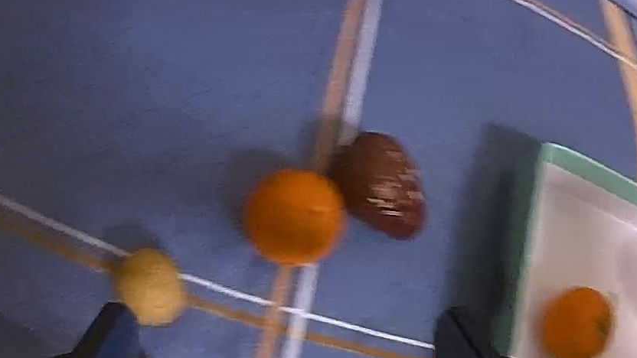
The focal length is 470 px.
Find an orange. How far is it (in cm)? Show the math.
Location: (296, 210)
Edge pixels: (243, 216), (344, 216)
Size in the image = 344 − 243 = 101 px
Real size ≈ 3.6 cm
Depth = focal length × real size / size in the image = 470 × 3.6 / 101 = 16.8 cm
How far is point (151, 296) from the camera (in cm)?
14.9
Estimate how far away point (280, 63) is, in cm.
21.0
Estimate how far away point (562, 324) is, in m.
0.167
